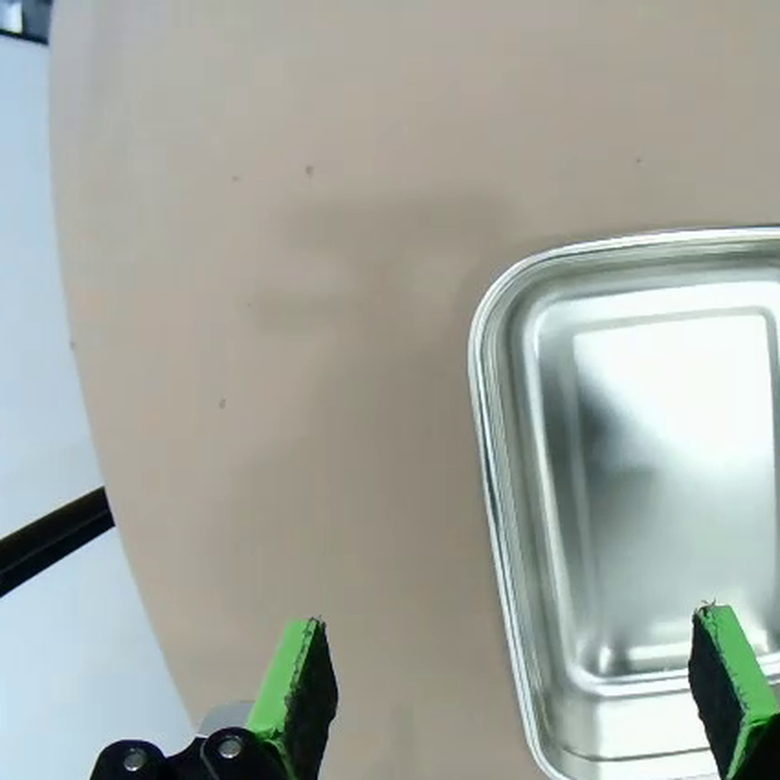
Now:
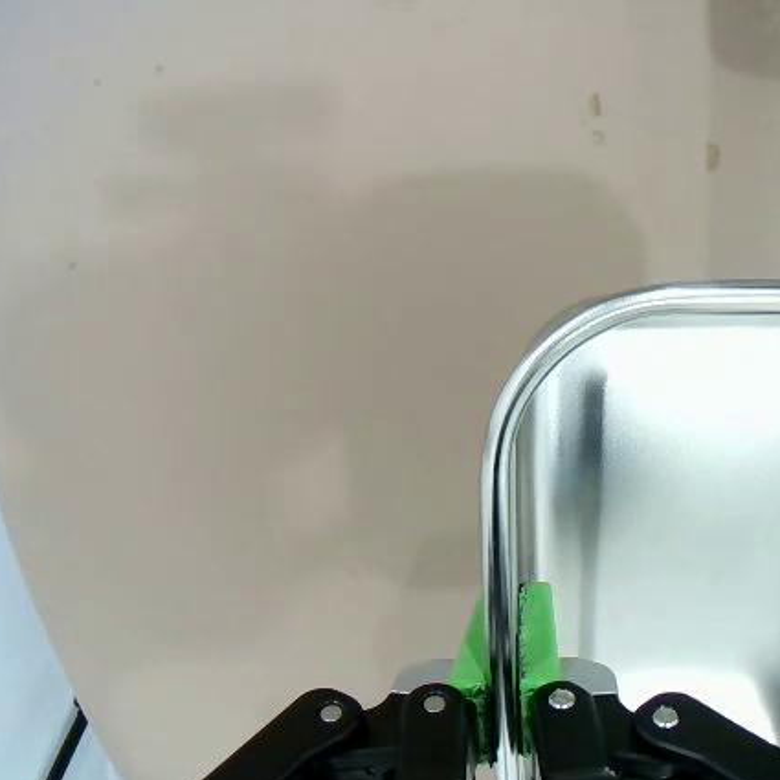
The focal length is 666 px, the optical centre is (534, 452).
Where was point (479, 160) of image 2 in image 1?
[712, 248]
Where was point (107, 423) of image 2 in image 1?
[293, 575]
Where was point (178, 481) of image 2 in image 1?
[381, 638]
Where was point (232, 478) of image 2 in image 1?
[445, 633]
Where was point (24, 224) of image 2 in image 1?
[173, 355]
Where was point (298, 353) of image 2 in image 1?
[518, 491]
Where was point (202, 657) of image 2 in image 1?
out of view
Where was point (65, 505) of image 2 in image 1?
[247, 661]
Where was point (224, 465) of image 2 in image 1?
[436, 619]
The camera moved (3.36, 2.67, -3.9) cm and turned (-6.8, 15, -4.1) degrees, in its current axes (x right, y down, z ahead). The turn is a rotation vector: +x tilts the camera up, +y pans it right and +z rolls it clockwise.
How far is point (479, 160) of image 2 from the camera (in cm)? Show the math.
In image 1: (712, 248)
Lens distortion: too large to triangulate
Depth by eye ~ 26.3 cm
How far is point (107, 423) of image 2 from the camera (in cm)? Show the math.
In image 1: (293, 575)
Lens distortion: too large to triangulate
Depth by eye ~ 27.4 cm
